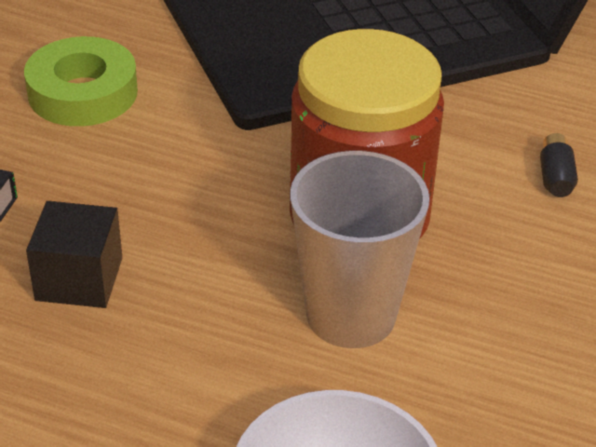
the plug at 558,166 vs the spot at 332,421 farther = plug at 558,166
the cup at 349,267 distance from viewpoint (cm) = 59.4
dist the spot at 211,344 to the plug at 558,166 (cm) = 22.6
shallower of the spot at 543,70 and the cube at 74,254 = cube at 74,254
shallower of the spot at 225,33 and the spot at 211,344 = spot at 211,344
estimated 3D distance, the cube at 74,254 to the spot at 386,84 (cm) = 17.6
